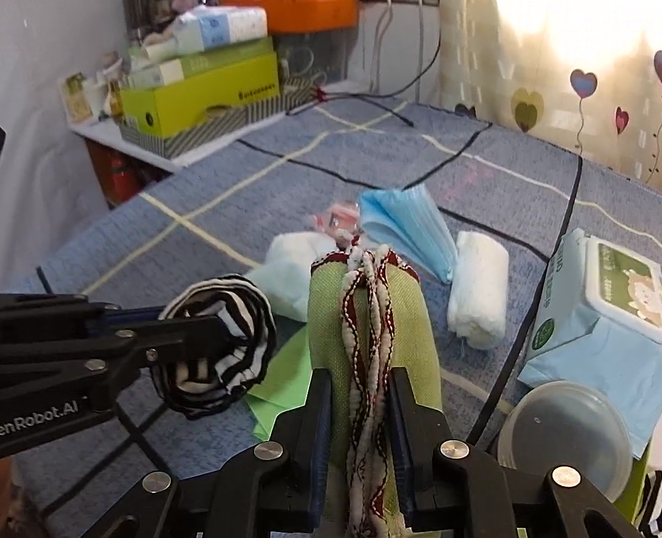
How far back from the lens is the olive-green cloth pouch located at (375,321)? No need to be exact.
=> 12cm
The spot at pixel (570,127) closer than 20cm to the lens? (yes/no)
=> No
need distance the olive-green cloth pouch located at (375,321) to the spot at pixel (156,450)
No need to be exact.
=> 17cm
